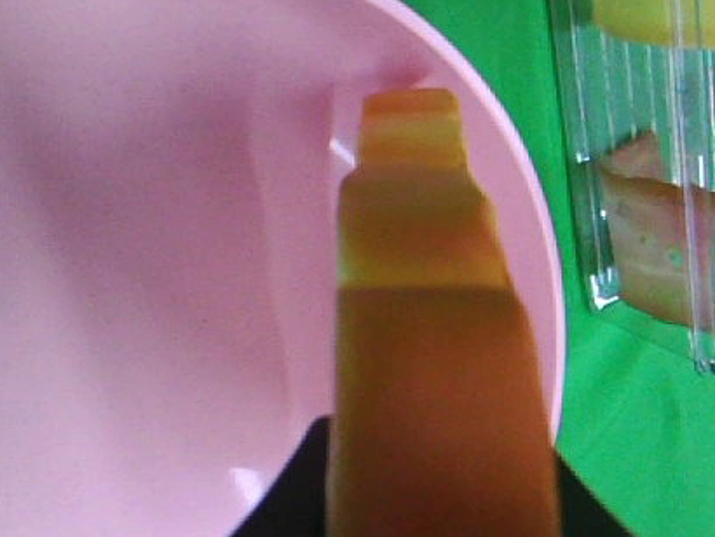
In this photo, does the point at (633, 231) lie less than 56 cm from the point the shot was taken from? Answer: yes
The point at (358, 11) or the point at (513, 156), farther from camera? Answer: the point at (513, 156)
Given the point at (541, 429) and the point at (46, 478), return the one farther from the camera. Answer: the point at (46, 478)
Could you estimate how far the point at (13, 358) is from the camera? Answer: ~16.5 cm
Checking: how far is the point at (135, 435) from my camera right now? Answer: ~18.3 cm
